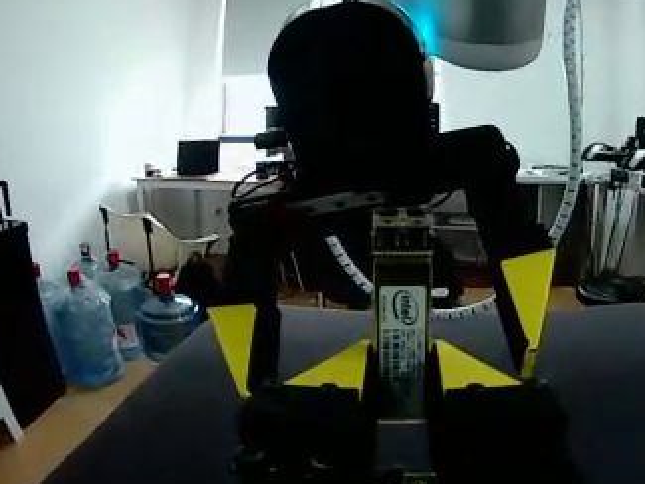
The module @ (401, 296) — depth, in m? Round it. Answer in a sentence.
The module @ (401, 296) appears at a camera distance of 0.1 m.

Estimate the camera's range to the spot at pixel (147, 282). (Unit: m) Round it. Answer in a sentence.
From the viewpoint of this photo, the spot at pixel (147, 282) is 1.9 m away.

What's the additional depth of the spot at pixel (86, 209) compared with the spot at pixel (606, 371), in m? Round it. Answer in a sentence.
Depth-wise, the spot at pixel (86, 209) exceeds the spot at pixel (606, 371) by 1.8 m.

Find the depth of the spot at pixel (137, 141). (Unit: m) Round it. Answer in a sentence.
The spot at pixel (137, 141) appears at a camera distance of 2.6 m.

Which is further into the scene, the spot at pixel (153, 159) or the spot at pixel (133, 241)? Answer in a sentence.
As for the spot at pixel (153, 159) and the spot at pixel (133, 241), the farther away is the spot at pixel (153, 159).

